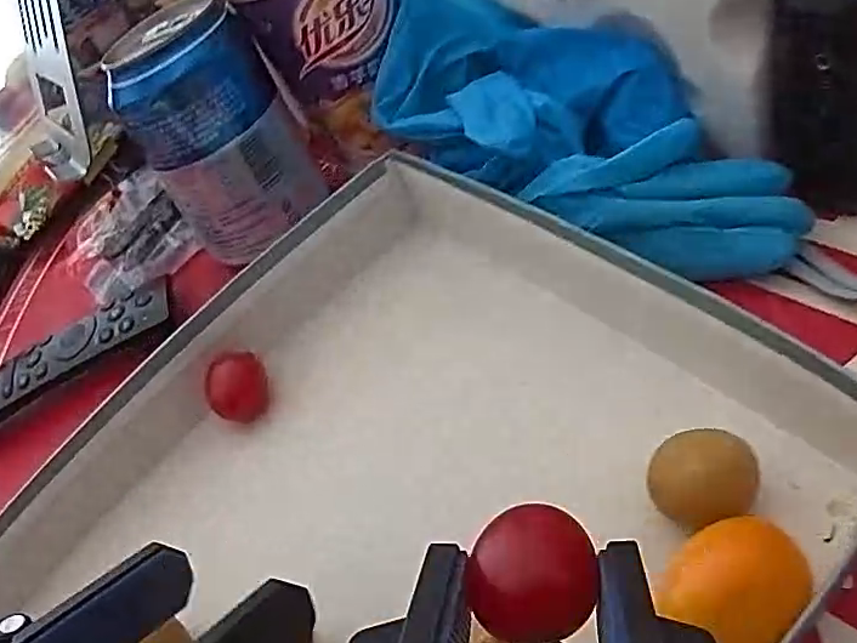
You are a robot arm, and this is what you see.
gripper aperture needed for the small red fruit at [532, 564] (inches)? 0.9
Which of these two is further from the camera: the brown round fruit at [701, 477], the small red fruit at [532, 564]? brown round fruit
Based on this photo, what's the distance between the small red fruit at [532, 564] and the brown round fruit at [701, 477] (inches)? 2.8
